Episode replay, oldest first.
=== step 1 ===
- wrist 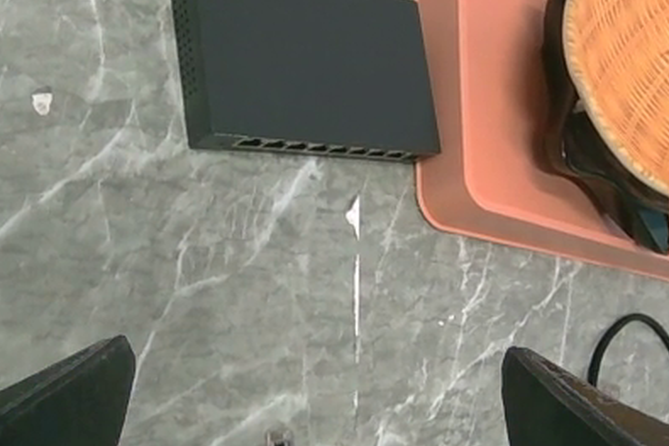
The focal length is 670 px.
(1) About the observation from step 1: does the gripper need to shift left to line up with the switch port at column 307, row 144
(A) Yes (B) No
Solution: A
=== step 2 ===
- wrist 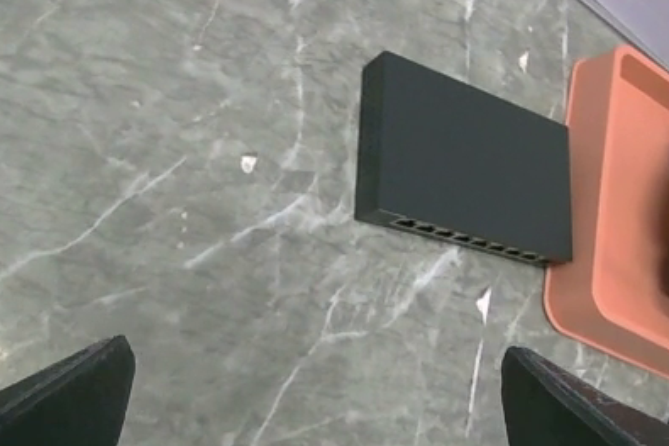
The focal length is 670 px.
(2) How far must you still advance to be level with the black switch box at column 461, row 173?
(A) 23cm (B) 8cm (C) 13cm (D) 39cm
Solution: A
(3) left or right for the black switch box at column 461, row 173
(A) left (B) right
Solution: B
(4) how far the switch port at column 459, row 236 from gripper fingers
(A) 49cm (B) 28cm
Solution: B
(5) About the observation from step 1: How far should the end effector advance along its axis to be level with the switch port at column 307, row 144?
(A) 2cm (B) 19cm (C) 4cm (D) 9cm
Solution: B
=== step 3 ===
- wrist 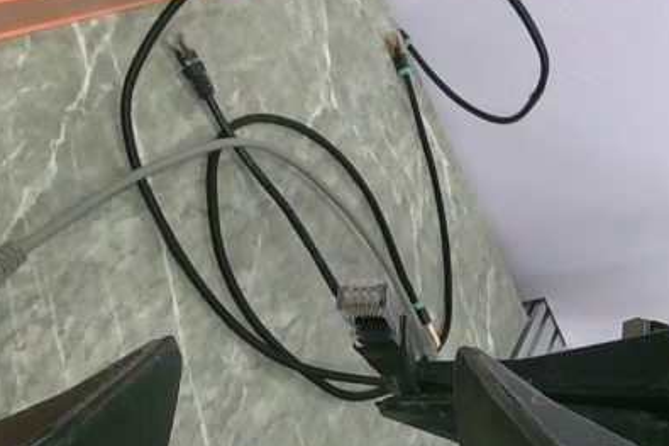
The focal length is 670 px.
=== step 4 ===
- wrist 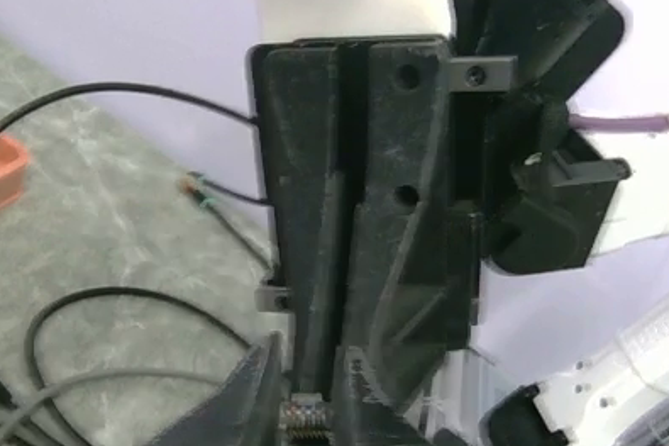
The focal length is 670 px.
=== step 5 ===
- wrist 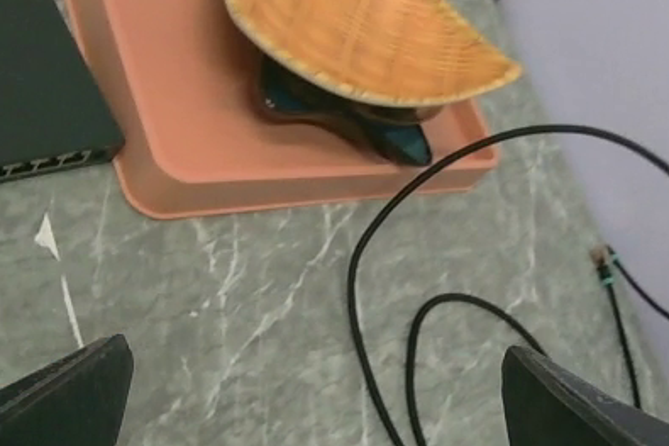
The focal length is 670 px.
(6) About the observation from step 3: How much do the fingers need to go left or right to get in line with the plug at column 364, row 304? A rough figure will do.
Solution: 1cm to the right
